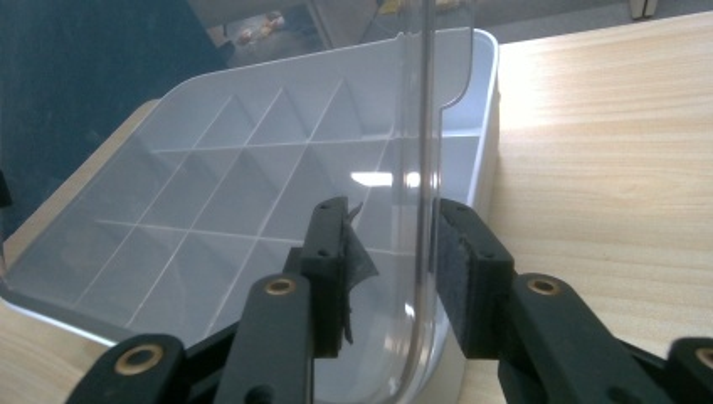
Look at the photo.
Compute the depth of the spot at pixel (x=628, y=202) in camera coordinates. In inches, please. 8.5
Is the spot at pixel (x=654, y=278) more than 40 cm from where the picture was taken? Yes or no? No.
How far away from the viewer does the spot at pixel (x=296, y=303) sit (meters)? 0.067
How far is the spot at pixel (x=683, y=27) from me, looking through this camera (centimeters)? 28.6
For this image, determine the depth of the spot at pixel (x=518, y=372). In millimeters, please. 70
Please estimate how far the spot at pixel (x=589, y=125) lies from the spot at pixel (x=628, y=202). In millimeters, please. 71
